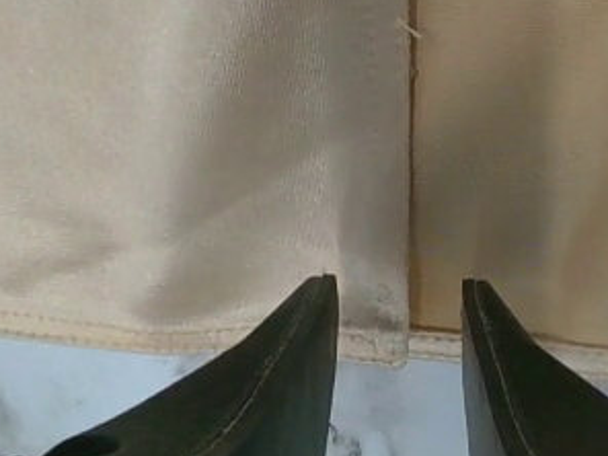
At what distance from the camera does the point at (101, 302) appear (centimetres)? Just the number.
19.4
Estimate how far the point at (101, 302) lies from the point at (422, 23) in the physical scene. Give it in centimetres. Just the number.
10.4
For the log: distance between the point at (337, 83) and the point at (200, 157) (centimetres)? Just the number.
3.4
